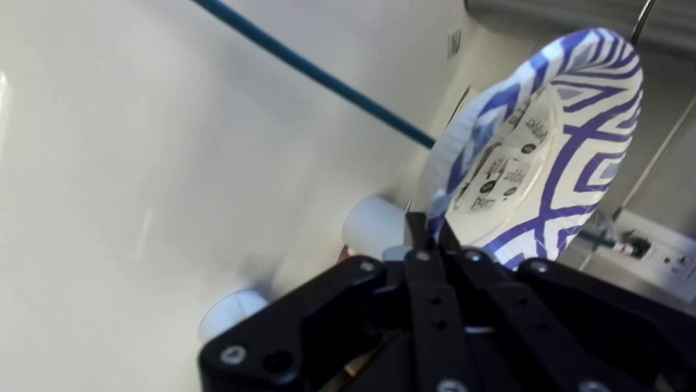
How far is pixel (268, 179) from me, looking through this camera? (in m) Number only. 0.359
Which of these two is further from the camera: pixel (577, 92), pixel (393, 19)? pixel (393, 19)
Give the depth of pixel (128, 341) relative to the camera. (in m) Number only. 0.344
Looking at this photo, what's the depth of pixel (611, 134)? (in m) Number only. 0.191
